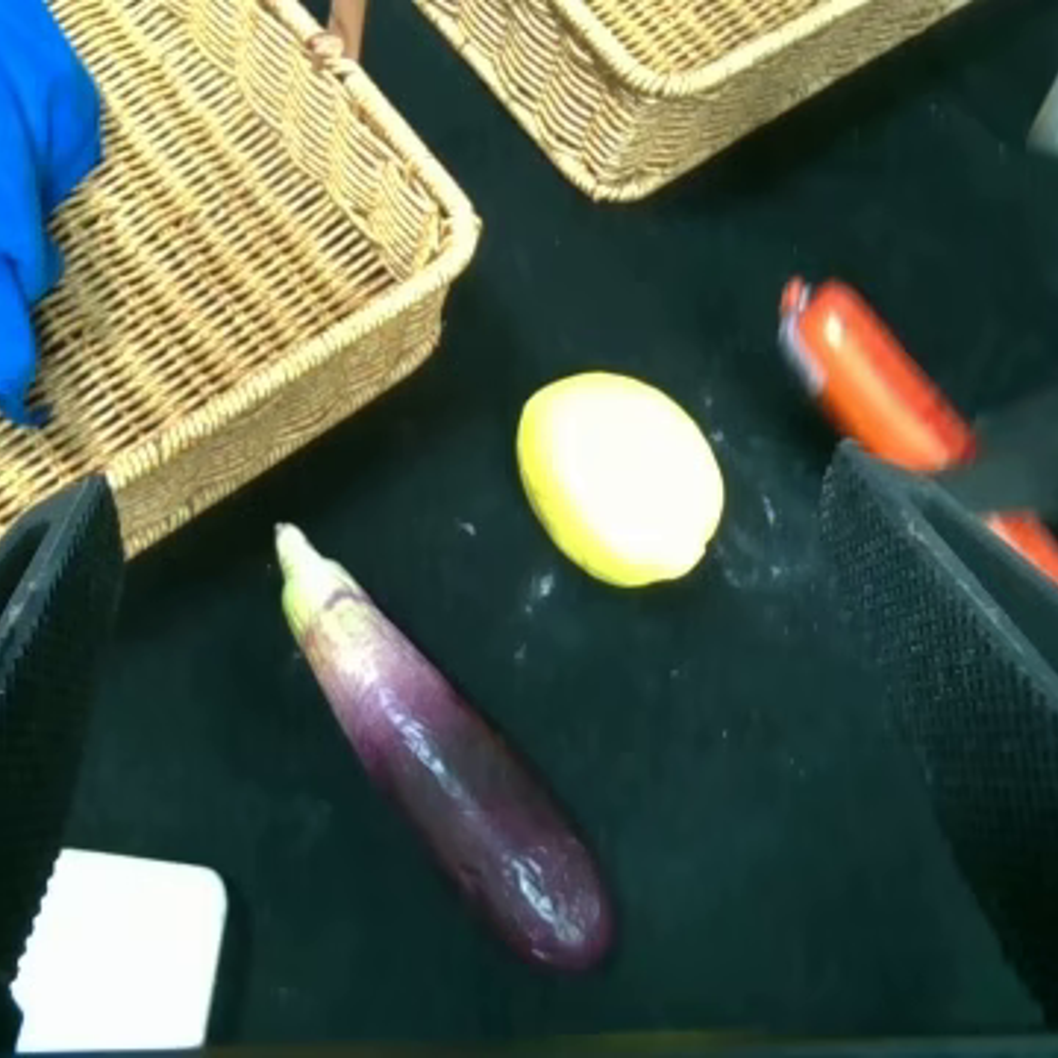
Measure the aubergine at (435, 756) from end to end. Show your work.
Real size ≈ 16.3 cm
Endpoints: (280, 567), (601, 960)
Size in the image = √((601 - 280)² + (960 - 567)²) = 507 px
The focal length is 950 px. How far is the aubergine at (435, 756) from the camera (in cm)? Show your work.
Depth = focal length · real size / size in the image = 950 · 16.3 / 507 = 30.5 cm
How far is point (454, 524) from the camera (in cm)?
36.2
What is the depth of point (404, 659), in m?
0.309
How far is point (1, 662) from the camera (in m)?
0.090
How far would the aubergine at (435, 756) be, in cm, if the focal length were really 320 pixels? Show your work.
Depth = focal length · real size / size in the image = 320 · 16.3 / 507 = 10.3 cm
